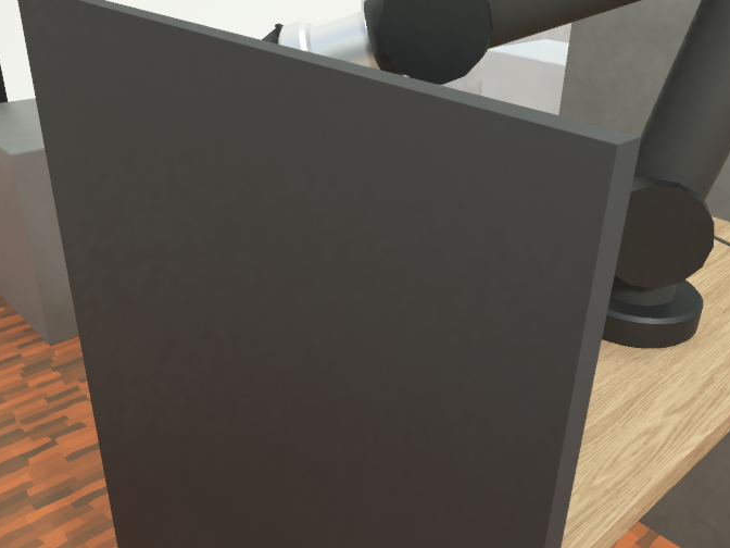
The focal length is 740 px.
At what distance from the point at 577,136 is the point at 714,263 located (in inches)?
26.62

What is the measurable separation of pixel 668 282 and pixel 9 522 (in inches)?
60.96

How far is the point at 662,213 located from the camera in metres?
0.675

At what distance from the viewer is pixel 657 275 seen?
70.2 centimetres

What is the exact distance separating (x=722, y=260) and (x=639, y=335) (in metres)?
0.276

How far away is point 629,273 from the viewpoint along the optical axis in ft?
2.323

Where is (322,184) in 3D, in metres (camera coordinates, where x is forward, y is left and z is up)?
(0.475, 0.028, 0.058)

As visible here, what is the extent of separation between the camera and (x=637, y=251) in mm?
697

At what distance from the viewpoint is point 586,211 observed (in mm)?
333

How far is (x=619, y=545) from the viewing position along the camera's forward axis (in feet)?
5.346

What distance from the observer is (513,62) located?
2512mm

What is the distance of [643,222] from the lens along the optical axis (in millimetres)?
683

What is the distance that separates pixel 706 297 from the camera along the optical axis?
0.829 meters

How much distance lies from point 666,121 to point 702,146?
0.127 feet

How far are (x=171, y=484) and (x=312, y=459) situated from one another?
13.41 inches

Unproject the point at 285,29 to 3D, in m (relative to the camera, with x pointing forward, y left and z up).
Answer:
(0.743, 0.080, 0.245)

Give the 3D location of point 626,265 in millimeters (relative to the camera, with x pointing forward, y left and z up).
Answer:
(706, -251, 8)
